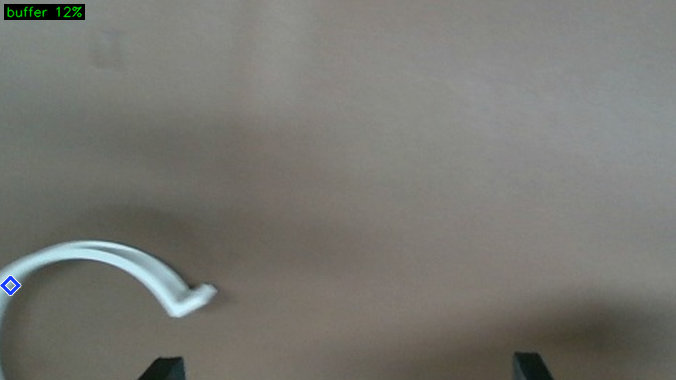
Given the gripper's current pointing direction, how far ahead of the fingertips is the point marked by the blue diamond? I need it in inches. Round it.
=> 9 in
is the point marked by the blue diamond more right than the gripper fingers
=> nope
